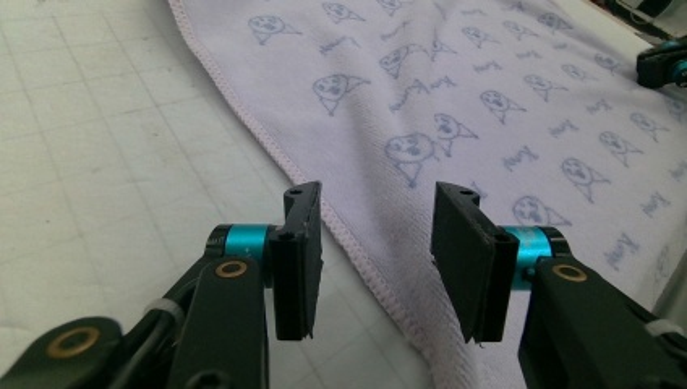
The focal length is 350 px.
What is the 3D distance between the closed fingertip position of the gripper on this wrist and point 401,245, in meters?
0.013

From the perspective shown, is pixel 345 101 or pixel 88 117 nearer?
pixel 88 117

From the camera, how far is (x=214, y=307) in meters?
0.059

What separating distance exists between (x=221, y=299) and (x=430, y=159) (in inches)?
4.41

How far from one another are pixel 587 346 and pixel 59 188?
5.67 inches

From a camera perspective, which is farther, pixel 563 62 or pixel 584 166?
pixel 563 62

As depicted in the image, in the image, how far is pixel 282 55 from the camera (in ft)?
0.589

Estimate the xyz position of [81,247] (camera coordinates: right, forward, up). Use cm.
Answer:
(-7.8, 10.4, -1.6)

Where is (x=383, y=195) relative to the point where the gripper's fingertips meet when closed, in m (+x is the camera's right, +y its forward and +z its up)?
(0.004, 0.017, 0.006)

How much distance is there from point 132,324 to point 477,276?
0.297ft

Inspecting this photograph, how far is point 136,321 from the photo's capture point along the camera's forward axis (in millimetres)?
96

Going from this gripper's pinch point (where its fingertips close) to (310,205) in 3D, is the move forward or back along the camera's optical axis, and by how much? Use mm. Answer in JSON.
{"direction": "back", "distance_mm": 27}

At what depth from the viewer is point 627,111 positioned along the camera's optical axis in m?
0.249

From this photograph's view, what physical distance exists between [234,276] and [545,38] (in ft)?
1.080

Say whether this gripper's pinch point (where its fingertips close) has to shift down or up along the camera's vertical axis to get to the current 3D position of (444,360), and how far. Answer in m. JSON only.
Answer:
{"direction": "down", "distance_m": 0.037}

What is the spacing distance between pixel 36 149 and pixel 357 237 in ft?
0.371

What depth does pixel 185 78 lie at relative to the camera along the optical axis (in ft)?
0.518

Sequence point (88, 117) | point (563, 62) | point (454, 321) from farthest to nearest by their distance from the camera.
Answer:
point (563, 62) → point (88, 117) → point (454, 321)

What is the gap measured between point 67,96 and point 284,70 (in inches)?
3.58

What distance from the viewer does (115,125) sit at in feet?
0.437

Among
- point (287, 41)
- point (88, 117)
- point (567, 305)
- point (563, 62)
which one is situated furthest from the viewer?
point (563, 62)

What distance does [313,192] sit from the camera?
0.300 ft

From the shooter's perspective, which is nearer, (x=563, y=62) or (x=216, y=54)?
(x=216, y=54)

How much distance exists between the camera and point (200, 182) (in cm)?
12.8

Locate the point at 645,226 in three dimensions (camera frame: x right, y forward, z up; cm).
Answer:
(15.3, 17.6, -1.7)

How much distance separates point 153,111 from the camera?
0.142 m

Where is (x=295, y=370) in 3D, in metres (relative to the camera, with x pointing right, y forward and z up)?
(-0.013, 0.099, -0.050)
